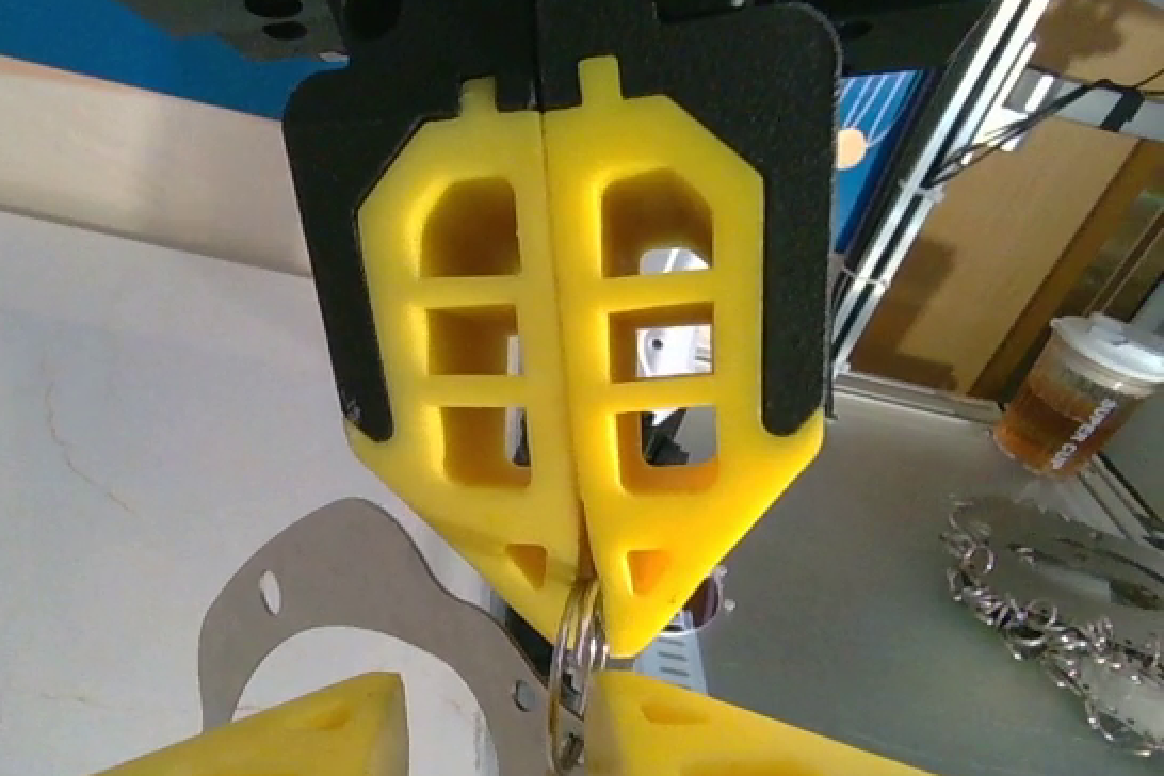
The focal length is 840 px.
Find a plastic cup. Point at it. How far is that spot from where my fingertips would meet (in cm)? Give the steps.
Where the fingertips would meet: at (497, 713), depth ≈ 9.4 cm
Plastic cup: at (1101, 365), depth ≈ 68.7 cm
Ahead = object depth − fingertip depth = 68.7 − 9.4 = 59.3 cm
Right of the fingertips ≈ 51.0 cm
Down from the fingertips ≈ -6.5 cm
Distance = √(ahead² + right² + down²) = √(59.3² + 51.0² + (-6.5)²) = 78.5 cm
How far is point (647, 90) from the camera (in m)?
0.073
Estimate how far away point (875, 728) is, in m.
0.481
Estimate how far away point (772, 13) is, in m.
0.069
